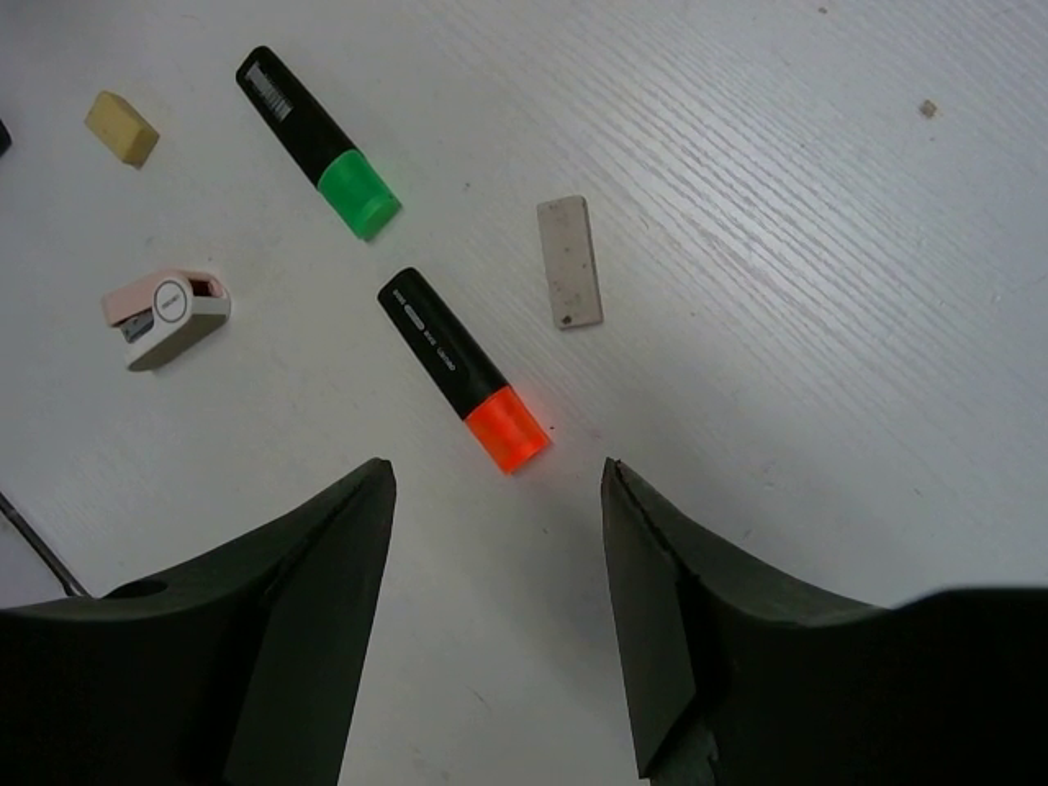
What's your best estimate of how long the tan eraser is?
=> 3.7 cm
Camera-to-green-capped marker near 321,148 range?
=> 29.5 cm
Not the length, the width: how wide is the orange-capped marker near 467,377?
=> 2.6 cm
